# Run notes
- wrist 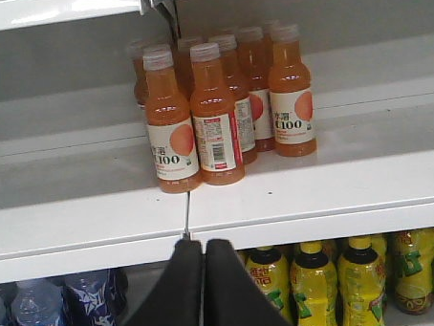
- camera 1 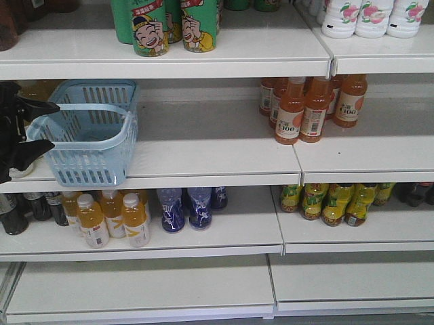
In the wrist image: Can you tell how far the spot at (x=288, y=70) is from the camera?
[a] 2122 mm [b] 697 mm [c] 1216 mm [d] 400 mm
b

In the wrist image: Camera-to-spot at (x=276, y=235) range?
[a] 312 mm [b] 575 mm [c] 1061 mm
b

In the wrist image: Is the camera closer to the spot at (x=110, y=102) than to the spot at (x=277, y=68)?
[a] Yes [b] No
b

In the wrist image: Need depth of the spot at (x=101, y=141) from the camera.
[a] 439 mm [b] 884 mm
b

